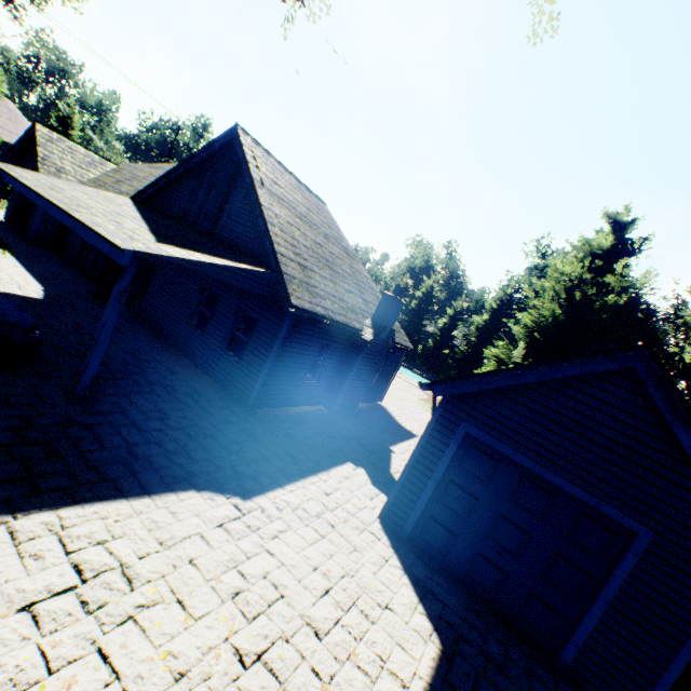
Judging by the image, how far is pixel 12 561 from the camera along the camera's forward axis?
383 centimetres

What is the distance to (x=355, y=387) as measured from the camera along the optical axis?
14.3m

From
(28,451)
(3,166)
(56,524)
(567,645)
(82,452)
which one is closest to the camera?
(56,524)

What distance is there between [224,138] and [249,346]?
728 centimetres

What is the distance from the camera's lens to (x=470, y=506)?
723 cm

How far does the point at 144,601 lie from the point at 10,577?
1381 millimetres

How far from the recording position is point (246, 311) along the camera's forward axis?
10.8m

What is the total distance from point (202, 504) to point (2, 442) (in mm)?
3108

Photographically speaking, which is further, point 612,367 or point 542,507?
point 542,507

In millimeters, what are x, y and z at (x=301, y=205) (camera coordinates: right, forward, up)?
(-1701, 13438, 5438)

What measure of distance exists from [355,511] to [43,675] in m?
5.70

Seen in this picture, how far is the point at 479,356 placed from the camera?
48312mm

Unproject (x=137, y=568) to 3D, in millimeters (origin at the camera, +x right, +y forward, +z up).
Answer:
(-2648, 4402, -2841)

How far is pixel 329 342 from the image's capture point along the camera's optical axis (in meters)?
12.3

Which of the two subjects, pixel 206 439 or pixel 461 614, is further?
pixel 206 439

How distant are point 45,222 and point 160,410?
51.0 ft

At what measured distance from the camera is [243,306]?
10984 millimetres

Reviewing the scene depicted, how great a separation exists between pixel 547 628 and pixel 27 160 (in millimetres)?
27894

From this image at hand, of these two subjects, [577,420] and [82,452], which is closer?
[82,452]

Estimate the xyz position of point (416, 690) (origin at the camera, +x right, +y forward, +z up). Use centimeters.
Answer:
(94, 459, -458)

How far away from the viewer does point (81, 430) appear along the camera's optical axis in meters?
6.28

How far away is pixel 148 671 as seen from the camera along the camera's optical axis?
3.49 m

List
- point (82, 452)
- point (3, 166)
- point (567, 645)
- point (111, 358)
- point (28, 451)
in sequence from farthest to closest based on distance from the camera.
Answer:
point (3, 166), point (111, 358), point (567, 645), point (82, 452), point (28, 451)
